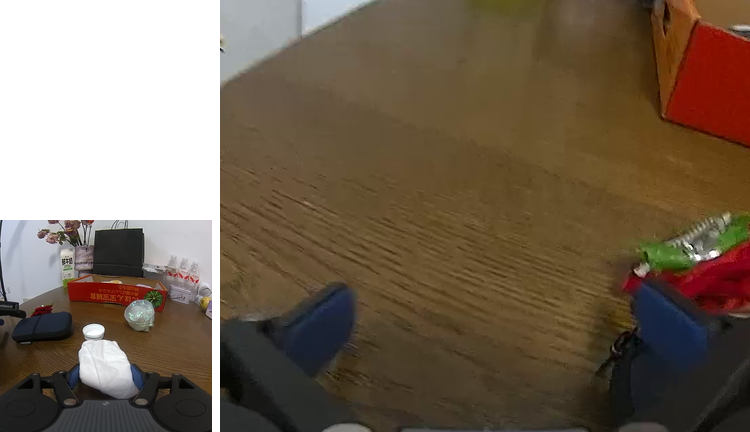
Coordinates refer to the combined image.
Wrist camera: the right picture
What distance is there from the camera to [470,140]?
267 millimetres

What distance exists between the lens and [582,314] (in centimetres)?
19.3

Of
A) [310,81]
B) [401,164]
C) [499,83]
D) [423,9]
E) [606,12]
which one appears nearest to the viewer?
[401,164]

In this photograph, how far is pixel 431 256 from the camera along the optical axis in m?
0.20

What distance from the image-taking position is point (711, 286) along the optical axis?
0.17 m

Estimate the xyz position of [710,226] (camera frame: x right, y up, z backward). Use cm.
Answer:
(8.7, -0.5, -18.3)

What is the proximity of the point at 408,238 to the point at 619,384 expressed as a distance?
0.10 metres

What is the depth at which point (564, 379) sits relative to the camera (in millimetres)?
170

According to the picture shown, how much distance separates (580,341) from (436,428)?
63 mm

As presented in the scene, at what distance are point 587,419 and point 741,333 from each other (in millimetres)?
83

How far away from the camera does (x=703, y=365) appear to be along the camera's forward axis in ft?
0.27

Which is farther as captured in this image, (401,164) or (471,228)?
(401,164)

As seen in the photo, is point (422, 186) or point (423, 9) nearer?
point (422, 186)

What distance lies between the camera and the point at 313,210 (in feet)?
0.69

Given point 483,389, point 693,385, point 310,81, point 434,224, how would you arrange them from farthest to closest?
point 310,81, point 434,224, point 483,389, point 693,385

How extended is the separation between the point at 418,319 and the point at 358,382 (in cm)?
3.4

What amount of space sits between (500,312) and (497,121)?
0.13 meters

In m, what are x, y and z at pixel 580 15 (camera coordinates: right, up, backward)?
(0.090, 0.187, -0.446)

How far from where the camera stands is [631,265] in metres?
0.21

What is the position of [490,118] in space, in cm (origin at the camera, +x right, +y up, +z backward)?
(0.3, 5.5, -28.6)

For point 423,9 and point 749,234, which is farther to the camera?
point 423,9

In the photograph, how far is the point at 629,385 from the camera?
0.14 meters

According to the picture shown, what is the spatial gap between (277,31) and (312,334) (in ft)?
2.96
